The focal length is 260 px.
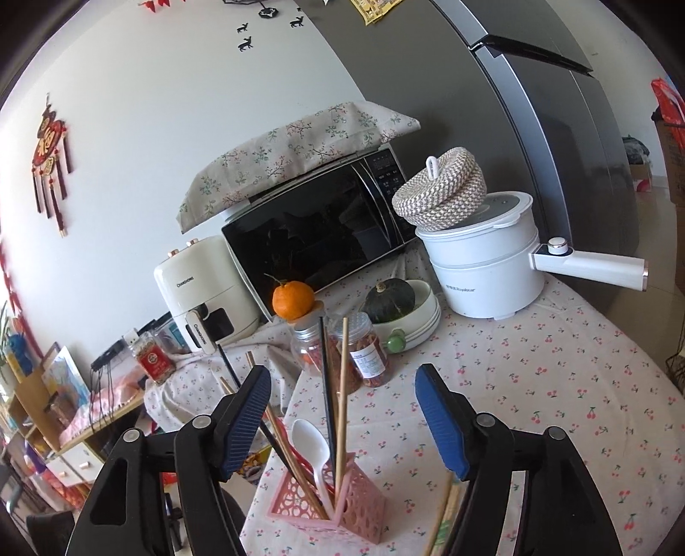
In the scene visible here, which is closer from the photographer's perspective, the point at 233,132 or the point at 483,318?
the point at 483,318

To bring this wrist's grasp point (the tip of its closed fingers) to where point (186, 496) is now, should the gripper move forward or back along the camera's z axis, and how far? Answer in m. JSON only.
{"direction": "back", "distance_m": 0.087}

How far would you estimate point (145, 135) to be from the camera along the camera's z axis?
63.6 centimetres

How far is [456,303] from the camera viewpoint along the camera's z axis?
456mm

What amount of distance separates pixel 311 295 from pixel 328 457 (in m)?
0.334

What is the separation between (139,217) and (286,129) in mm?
674

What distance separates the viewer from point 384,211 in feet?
1.970

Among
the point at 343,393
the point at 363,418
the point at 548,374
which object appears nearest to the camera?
the point at 343,393

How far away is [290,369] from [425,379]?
586 millimetres

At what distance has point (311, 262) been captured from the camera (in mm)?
601

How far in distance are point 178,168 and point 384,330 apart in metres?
0.885

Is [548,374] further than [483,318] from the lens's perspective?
No

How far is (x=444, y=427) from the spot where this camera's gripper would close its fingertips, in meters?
0.061

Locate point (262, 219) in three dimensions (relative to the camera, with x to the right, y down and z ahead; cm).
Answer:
(-18.0, -18.0, 54.1)

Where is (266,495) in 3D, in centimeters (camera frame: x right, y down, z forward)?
(-11.4, 28.6, 29.7)

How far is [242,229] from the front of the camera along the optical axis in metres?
0.534

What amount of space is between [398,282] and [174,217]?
797 mm

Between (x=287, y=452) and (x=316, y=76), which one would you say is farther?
(x=316, y=76)

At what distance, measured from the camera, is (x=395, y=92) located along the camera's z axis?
0.617 metres

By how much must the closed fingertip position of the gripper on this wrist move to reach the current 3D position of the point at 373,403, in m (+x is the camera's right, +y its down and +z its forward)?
(0.045, 0.125, 0.265)

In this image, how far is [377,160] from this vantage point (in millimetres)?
564

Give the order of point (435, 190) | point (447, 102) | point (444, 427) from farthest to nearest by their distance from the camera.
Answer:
1. point (447, 102)
2. point (435, 190)
3. point (444, 427)

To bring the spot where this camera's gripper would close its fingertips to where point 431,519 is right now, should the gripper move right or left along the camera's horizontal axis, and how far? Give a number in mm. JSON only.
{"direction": "right", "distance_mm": 88}

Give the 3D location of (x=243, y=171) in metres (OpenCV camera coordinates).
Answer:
(-0.216, -0.277, 0.486)

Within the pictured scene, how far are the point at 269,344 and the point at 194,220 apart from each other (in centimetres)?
34.5

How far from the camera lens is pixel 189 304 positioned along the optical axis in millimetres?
594

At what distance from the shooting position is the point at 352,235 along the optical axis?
0.610 m
